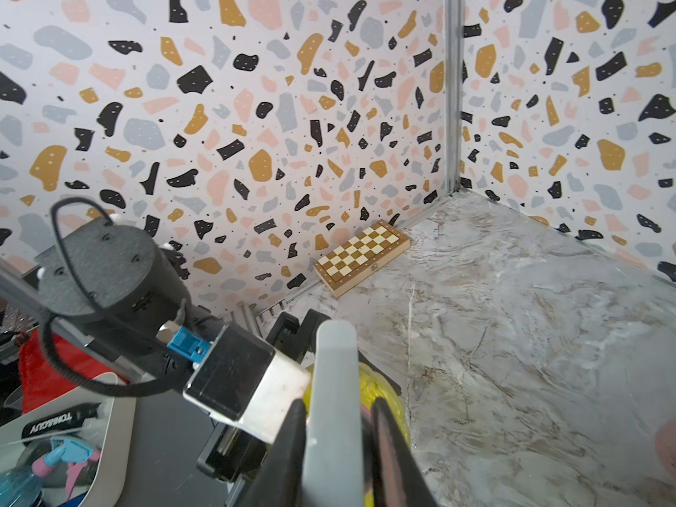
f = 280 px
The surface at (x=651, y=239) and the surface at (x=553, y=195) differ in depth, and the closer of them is the surface at (x=651, y=239).
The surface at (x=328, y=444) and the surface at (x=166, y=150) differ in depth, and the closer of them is the surface at (x=328, y=444).
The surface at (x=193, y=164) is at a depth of 56.9 cm.
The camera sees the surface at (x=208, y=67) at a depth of 51.3 cm.
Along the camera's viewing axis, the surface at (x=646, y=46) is 43.5 cm out.
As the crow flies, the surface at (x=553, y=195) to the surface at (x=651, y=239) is 18.6 cm.
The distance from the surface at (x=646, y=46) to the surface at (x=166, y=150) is 81.6 cm.
